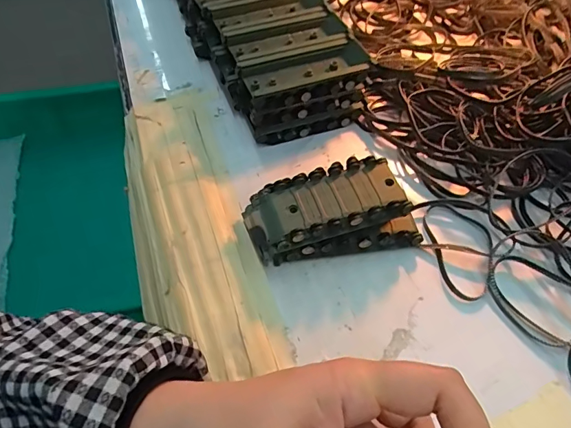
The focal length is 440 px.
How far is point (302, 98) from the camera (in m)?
0.330
